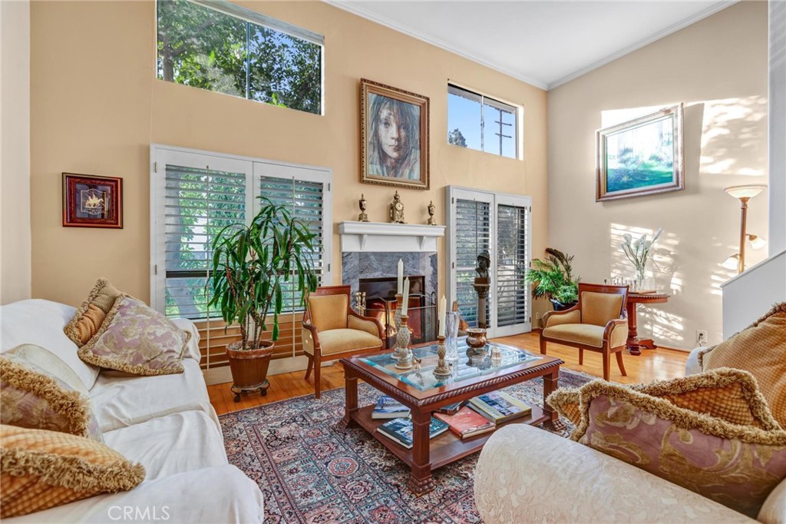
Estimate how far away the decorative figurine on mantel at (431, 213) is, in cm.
436.7
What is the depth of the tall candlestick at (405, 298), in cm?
203.3
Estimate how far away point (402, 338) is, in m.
2.184
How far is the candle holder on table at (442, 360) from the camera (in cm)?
198.6
